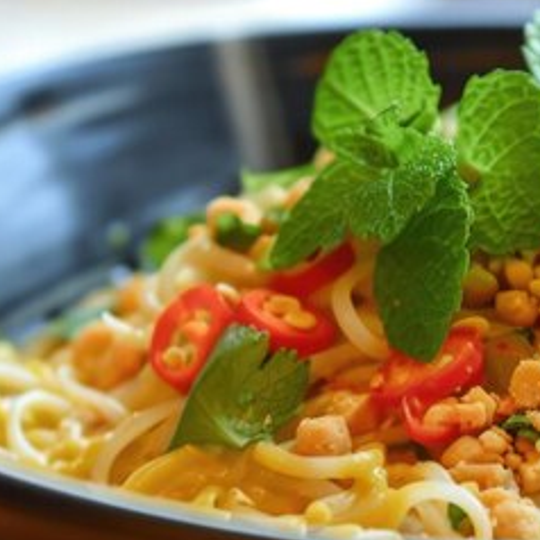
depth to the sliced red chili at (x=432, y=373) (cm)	40.9
